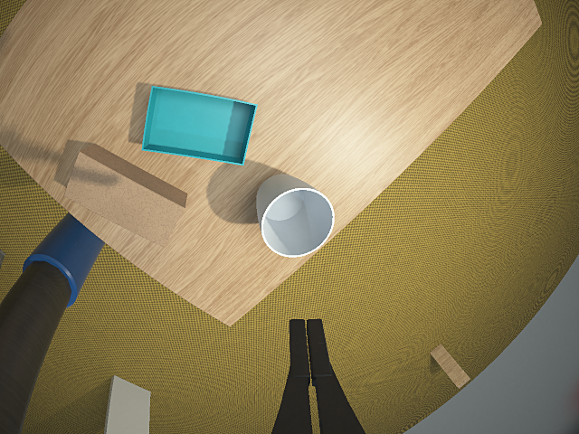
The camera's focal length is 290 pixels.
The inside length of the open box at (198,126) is 10.1 centimeters.
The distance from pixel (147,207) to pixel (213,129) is 10.6 centimeters.
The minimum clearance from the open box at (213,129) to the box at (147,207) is 2.6 centimeters.
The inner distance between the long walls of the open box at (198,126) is 6.0 centimeters.
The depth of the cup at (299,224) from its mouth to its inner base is 7.1 centimeters.
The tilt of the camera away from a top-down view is 29 degrees.
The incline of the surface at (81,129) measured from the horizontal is 0 degrees.
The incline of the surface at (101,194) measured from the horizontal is 0 degrees.
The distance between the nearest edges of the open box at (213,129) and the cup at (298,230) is 3.4 centimeters.
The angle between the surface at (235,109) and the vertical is 90 degrees.
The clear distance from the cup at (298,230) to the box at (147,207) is 7.3 centimeters.
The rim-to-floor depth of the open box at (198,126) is 2.8 centimeters.
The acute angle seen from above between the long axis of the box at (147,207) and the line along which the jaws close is 35 degrees.
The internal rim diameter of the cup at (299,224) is 7.0 centimeters.
